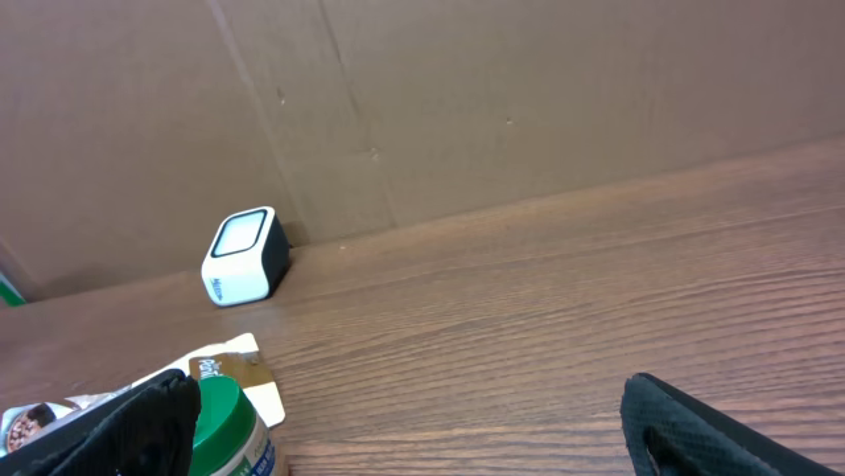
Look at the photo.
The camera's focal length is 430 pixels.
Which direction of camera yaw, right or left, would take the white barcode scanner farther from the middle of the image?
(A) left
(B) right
B

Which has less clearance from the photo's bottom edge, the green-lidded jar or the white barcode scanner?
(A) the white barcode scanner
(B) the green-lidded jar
B

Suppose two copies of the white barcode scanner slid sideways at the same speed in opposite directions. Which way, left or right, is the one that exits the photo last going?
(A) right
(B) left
A

